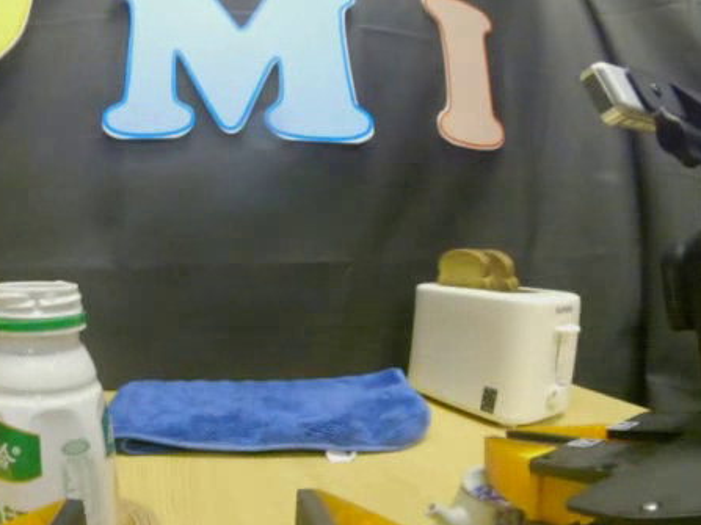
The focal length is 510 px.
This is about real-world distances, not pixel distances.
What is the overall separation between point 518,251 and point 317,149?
15.38 inches

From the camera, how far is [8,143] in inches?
20.30

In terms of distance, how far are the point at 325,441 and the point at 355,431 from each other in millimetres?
34

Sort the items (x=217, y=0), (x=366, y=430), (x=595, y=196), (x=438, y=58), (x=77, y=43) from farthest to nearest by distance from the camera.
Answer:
(x=595, y=196)
(x=438, y=58)
(x=217, y=0)
(x=77, y=43)
(x=366, y=430)

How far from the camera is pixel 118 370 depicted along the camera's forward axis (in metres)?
0.574

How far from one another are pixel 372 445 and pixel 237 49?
59.2 centimetres

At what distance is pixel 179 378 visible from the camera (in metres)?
0.607

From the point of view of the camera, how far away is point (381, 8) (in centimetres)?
73.6

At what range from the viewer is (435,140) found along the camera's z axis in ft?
2.493

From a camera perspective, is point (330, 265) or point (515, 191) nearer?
point (330, 265)

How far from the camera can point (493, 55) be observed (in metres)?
0.825

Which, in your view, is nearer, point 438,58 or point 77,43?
point 77,43

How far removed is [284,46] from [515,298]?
49.0 cm

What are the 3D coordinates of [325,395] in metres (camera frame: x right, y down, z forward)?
(-0.022, 0.167, 0.546)

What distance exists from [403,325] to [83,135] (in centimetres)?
53.6

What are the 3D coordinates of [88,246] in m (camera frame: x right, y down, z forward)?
(-0.321, -0.025, 0.560)

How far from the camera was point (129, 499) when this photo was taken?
0.318m

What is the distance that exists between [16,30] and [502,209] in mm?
798

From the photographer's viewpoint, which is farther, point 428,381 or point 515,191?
point 515,191

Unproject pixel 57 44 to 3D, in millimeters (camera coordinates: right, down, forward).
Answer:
(-367, -350, 538)

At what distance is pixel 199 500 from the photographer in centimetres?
33.6

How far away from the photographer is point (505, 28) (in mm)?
848

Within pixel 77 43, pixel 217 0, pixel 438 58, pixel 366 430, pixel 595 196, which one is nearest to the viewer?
pixel 366 430
